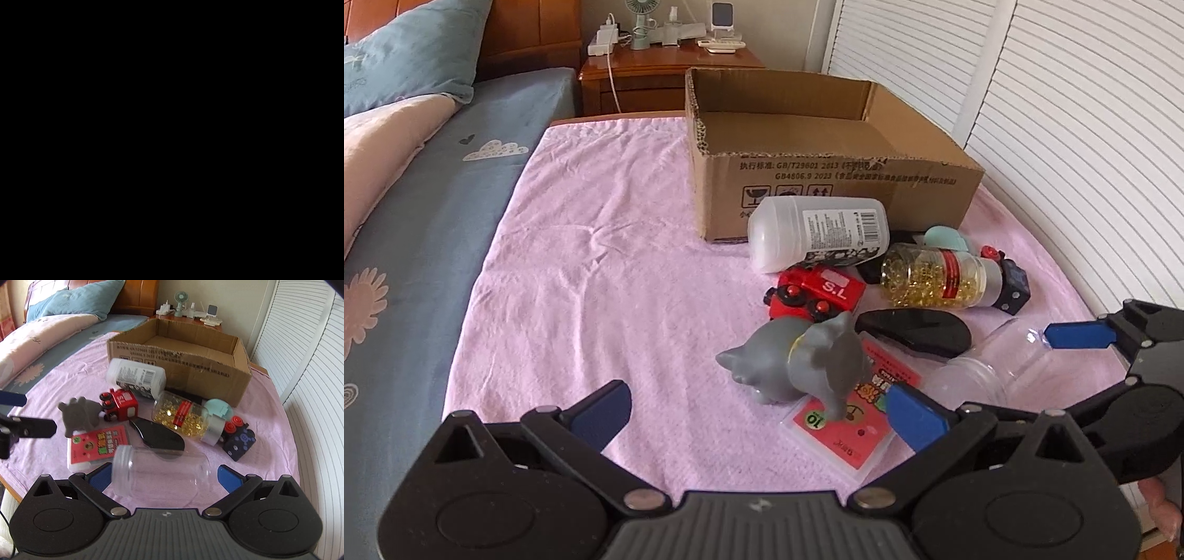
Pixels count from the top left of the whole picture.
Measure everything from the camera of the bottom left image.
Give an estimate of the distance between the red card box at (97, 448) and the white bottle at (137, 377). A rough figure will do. I get 109mm.
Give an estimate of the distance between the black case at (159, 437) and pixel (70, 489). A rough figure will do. I get 137mm.
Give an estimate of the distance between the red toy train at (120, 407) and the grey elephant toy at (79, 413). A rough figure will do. I get 60mm.
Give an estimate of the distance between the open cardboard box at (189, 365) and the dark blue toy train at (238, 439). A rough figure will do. I get 130mm.
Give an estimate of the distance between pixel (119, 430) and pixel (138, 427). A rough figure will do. I get 25mm.
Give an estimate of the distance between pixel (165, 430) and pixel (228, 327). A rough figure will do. I get 1269mm.
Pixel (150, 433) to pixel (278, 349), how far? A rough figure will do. 937mm
